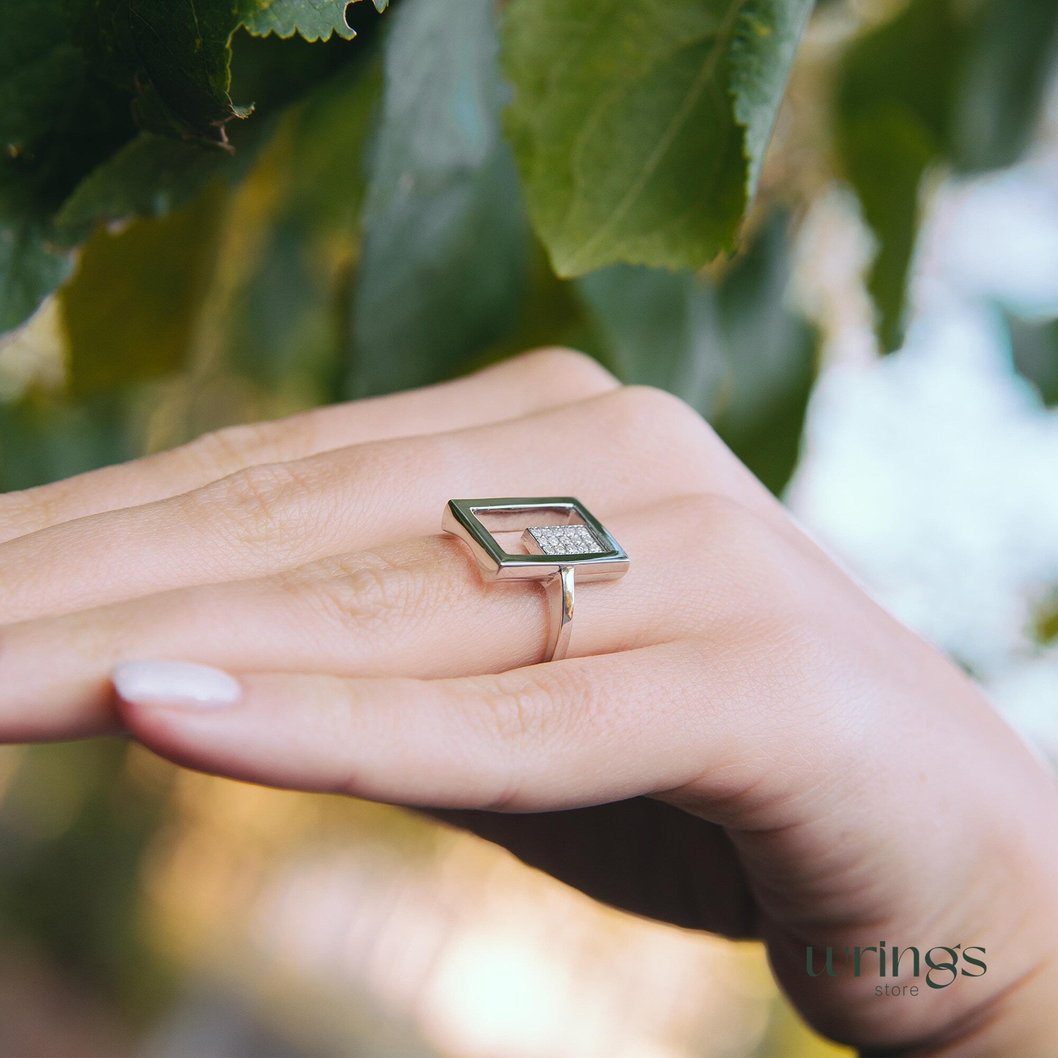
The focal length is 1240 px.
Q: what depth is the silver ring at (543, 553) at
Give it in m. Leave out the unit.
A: 0.113
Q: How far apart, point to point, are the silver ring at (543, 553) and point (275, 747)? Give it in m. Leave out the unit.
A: 0.031
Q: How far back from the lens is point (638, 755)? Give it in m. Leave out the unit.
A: 0.109
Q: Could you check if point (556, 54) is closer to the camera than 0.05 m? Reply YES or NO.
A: NO
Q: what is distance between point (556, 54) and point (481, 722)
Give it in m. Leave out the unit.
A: 0.065
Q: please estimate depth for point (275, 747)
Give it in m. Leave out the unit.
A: 0.095
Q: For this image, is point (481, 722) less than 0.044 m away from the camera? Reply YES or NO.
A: NO
